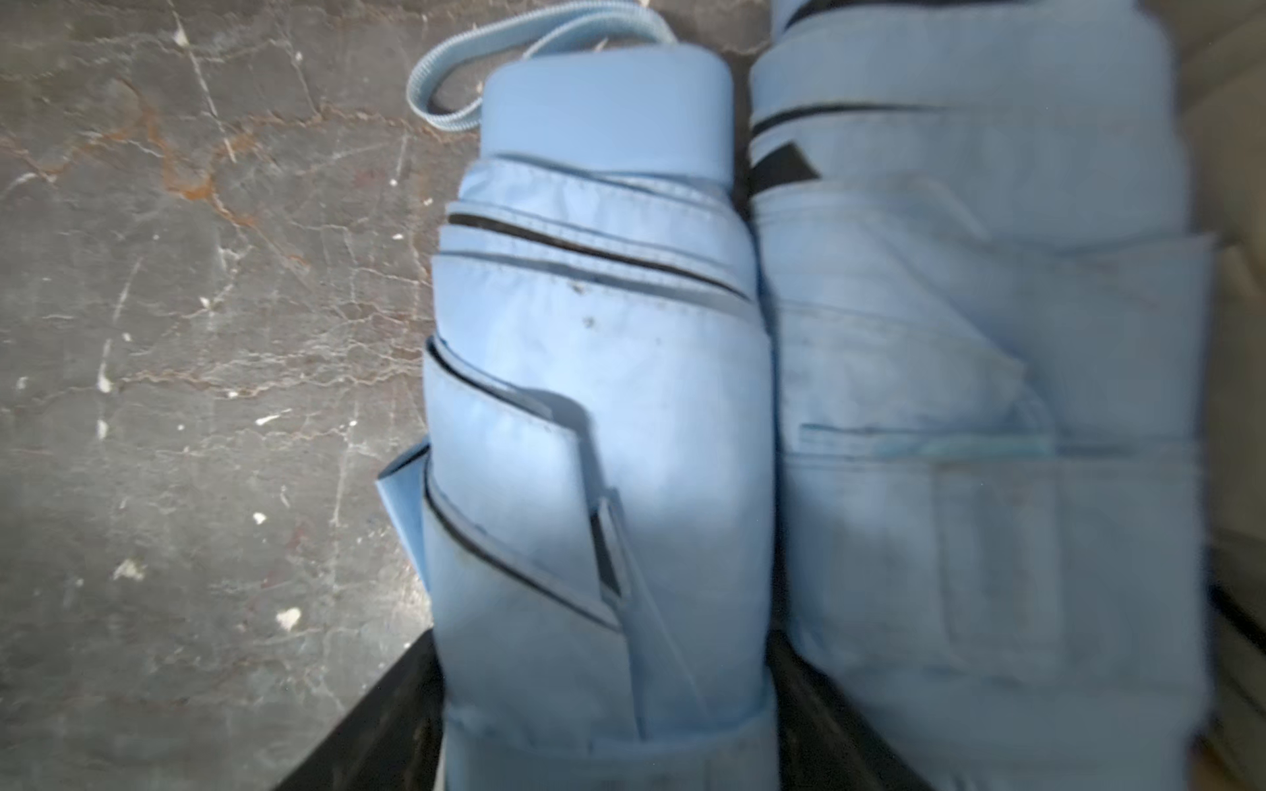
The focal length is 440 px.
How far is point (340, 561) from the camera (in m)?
0.122
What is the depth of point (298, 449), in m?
0.122
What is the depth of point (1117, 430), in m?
0.063
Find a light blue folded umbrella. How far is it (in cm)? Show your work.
Pixel: (597, 411)
Opposite edges: (424, 401), (771, 395)
Span in the image = √((771 - 424)² + (401 - 395)²) = 347 px
Real span ≈ 6.0 cm
Depth = focal length · real span / span in the image = 440 · 6.0 / 347 = 7.6 cm
